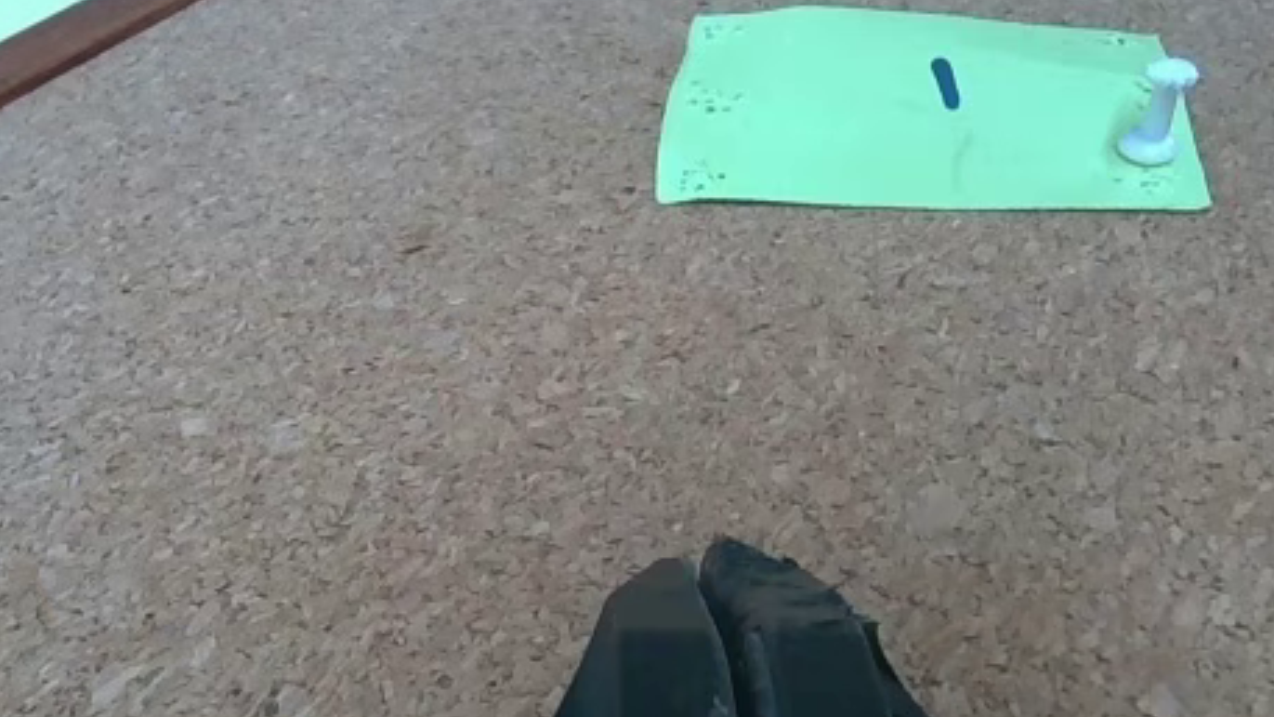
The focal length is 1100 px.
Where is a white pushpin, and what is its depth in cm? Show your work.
Location: (1155, 110)
Endpoints: (1140, 162), (1175, 59)
Apparent size = √((1175 − 1140)² + (162 − 59)²) = 109 px
Real size ≈ 1.4 cm
Distance from the camera = focal length × real size ÷ apparent size = 1100 × 1.4 ÷ 109 = 14.1 cm
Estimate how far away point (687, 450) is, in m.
0.122
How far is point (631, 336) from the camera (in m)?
0.134
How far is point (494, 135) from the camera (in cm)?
17.0
